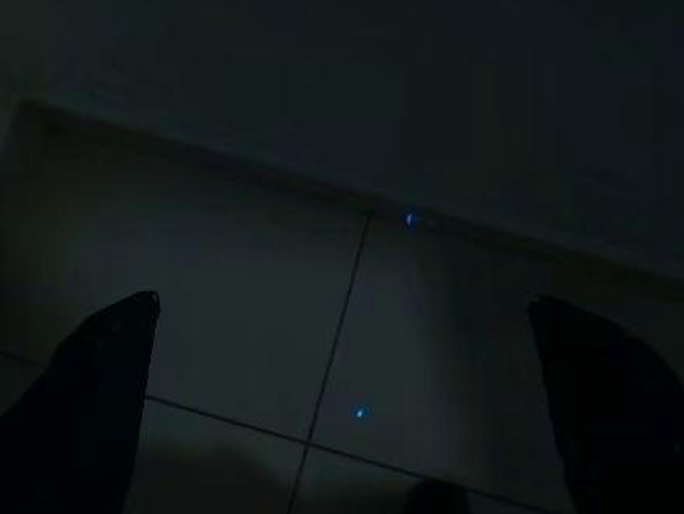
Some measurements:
Q1. 39 cm — is pixel column 318, row 289 closer than that to the camera?
A1. No.

Q2. Need to know if pixel column 409, row 433 is further from the camera than pixel column 130, row 395.
A2. Yes.

Q3. Camera distance of pixel column 315, row 488, in centimetres? Round it.
A3. 64 cm.

Q4. Need depth of pixel column 190, row 373 from the camera. (in centimetres) Round it.
A4. 65 cm.

Q5. If I'm looking through this camera, how far away is pixel column 403, row 325, in centimetres? Round it.
A5. 67 cm.

Q6. How far does pixel column 315, row 488 sit from pixel column 385, row 406, in centimetres? Round it.
A6. 11 cm.

Q7. 30 cm — is pixel column 385, row 406 closer than that to the camera?
A7. No.

